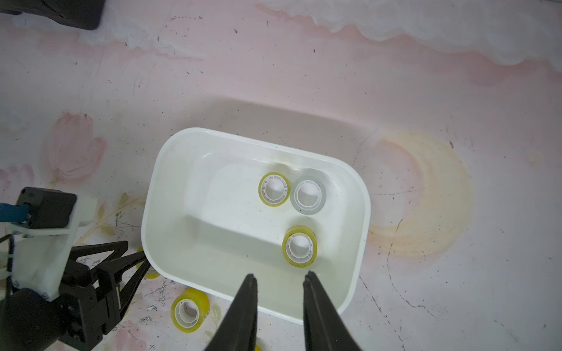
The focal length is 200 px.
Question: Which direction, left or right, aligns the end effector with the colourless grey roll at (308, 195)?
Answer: right

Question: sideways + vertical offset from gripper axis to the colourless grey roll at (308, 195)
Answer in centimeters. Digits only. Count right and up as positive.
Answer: (3.8, -5.3)

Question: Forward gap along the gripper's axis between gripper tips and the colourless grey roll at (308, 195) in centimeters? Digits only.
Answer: 15.5

